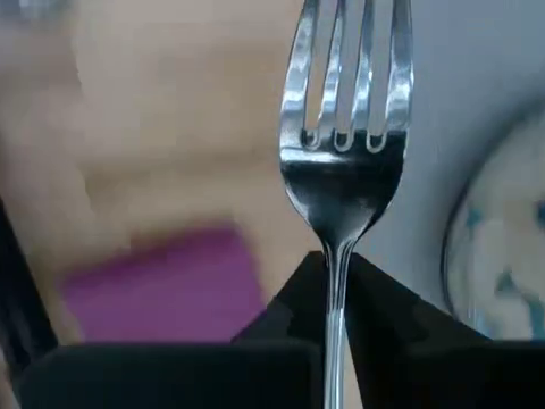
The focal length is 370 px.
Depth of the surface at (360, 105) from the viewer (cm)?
9.3 cm
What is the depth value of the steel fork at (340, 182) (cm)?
9.3 cm
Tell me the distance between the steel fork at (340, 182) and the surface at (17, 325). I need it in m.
0.238 m
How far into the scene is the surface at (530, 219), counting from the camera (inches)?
9.9 in
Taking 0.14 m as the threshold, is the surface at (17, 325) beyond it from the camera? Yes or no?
yes
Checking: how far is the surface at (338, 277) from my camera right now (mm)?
88 mm
